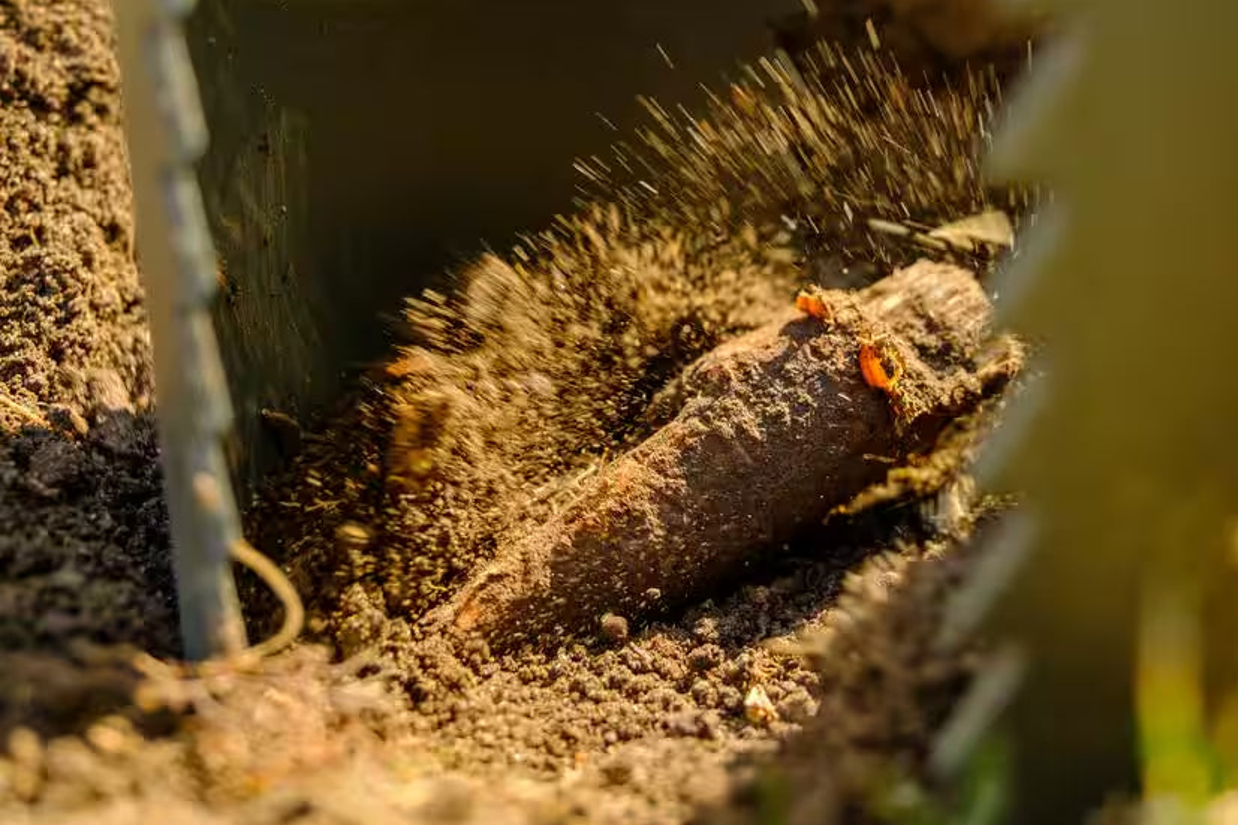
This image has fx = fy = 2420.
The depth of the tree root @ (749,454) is 35.3cm.
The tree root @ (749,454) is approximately 2.8cm in width.
